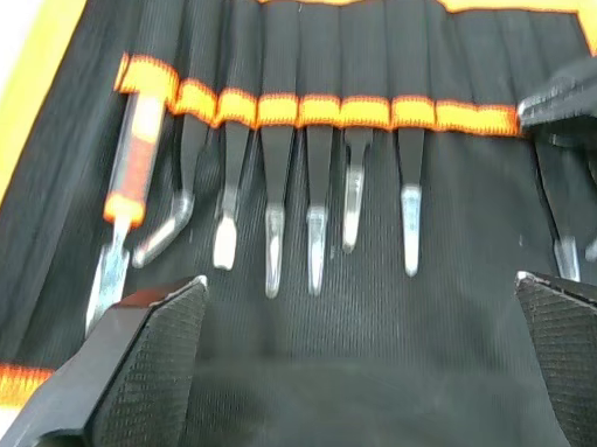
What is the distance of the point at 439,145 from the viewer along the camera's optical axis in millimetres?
155

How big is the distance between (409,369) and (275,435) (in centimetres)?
3.9

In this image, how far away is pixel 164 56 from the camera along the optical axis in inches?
5.94

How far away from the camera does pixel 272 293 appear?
131 mm

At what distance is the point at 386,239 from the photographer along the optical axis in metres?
0.14

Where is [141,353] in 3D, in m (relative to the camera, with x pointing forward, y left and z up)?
(0.071, 0.024, -0.020)

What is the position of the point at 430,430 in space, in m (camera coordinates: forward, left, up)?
(0.112, -0.033, -0.052)

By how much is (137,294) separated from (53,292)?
29mm

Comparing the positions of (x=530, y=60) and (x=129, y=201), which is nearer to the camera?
(x=129, y=201)

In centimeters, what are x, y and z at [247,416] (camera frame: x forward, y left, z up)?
(11.4, 1.3, -4.8)

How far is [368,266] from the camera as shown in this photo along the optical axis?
136mm

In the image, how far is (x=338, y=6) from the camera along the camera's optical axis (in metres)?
0.19

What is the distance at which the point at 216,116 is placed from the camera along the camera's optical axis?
155mm

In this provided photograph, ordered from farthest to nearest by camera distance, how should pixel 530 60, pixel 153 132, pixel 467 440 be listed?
pixel 530 60
pixel 153 132
pixel 467 440

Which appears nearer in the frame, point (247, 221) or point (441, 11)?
point (247, 221)

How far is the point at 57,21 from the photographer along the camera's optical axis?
0.14 m

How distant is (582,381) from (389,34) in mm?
142

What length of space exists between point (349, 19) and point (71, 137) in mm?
114

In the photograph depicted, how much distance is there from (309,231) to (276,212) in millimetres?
11

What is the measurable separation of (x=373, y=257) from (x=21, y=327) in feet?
0.30

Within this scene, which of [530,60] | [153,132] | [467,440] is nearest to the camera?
[467,440]

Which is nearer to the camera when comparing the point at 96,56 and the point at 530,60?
the point at 96,56

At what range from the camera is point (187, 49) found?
16.1 centimetres
